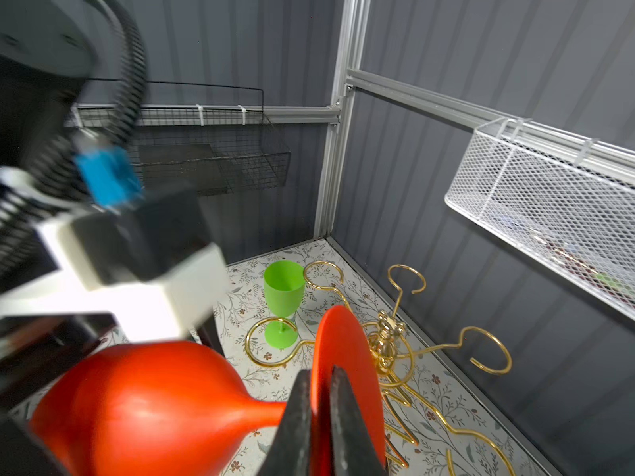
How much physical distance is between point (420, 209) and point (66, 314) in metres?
0.61

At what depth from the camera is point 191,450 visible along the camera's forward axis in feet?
0.41

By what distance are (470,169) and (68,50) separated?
0.41m

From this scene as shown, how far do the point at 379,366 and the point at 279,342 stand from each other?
0.37m

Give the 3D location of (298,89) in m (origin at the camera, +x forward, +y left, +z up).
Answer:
(0.656, 0.048, 0.346)

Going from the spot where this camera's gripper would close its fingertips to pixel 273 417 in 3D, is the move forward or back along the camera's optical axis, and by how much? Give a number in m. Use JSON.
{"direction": "forward", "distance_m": 0.027}

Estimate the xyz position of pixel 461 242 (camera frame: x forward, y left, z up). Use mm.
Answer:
(542, -296, -8)

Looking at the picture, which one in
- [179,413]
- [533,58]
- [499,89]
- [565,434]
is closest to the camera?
[179,413]

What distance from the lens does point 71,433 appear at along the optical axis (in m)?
0.13

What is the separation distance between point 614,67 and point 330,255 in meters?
0.66

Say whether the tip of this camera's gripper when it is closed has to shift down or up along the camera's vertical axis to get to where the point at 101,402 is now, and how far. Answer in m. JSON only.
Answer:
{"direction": "down", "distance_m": 0.026}

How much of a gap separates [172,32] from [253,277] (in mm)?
521

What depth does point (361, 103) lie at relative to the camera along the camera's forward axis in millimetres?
690

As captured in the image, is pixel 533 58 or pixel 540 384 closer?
pixel 533 58

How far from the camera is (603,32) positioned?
0.32m

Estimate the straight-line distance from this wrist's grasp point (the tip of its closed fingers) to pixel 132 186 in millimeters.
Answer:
93

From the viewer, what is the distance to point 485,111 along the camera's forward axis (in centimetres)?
42.9

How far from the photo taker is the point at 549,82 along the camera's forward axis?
37.0cm

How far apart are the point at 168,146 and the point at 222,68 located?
18.7 centimetres

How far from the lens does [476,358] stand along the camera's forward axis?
22.57 inches

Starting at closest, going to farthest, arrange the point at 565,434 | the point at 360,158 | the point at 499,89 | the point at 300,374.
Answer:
the point at 300,374, the point at 499,89, the point at 565,434, the point at 360,158

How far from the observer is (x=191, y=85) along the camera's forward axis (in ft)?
1.75

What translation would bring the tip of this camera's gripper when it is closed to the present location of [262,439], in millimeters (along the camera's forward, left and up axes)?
(354, 91, -264)

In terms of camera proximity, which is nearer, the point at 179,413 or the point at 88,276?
the point at 88,276

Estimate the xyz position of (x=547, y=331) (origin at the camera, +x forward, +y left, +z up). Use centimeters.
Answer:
(44.4, -38.7, -14.6)

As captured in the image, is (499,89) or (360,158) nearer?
(499,89)

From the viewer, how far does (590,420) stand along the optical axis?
422 mm
